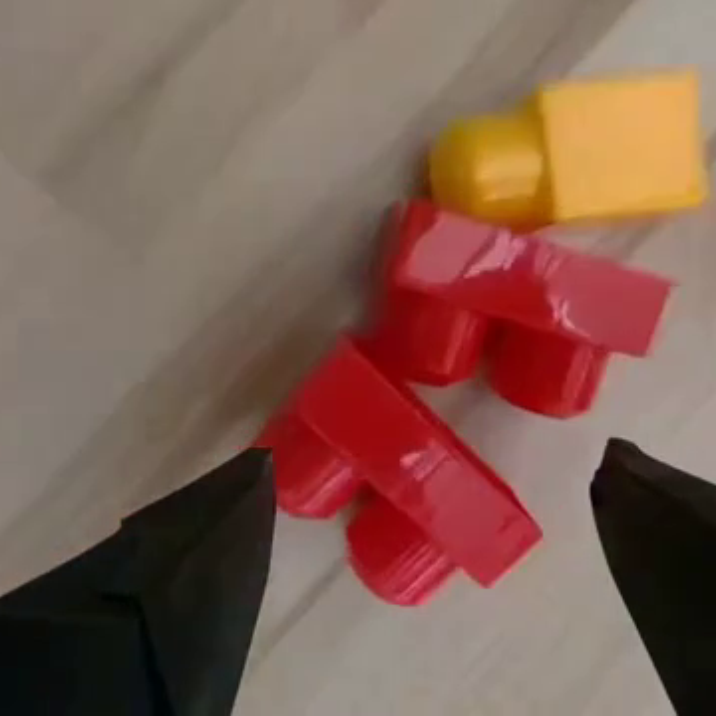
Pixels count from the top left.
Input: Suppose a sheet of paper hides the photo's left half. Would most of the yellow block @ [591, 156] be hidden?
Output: no
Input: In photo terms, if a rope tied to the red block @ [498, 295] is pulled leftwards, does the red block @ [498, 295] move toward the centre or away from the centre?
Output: toward the centre
